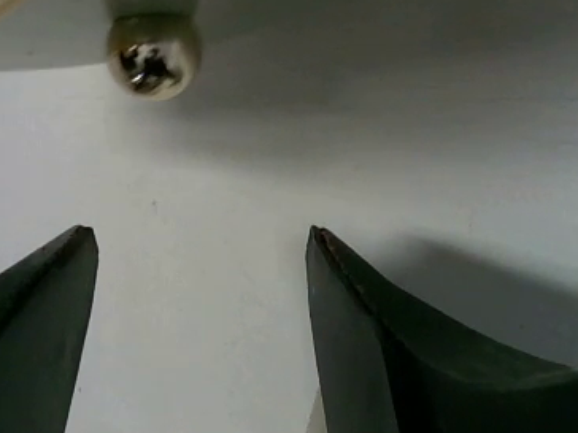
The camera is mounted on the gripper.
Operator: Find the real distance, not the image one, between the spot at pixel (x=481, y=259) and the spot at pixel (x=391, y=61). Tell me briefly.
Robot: ~56 mm
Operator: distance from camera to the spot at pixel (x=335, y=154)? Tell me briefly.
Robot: Depth: 185 mm.
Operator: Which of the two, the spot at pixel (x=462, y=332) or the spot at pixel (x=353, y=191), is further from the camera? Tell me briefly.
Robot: Farther: the spot at pixel (x=353, y=191)
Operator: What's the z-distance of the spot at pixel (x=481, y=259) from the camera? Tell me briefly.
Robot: 154 mm or so.
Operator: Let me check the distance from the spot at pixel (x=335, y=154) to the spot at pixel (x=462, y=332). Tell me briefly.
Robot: Somewhere around 101 mm.
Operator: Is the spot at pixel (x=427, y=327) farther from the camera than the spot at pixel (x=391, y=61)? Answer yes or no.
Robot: No.
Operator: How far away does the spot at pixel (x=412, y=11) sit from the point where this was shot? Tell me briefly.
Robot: 159 mm, roughly.
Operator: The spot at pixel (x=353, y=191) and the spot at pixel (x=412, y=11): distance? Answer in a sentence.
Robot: It's about 52 mm.
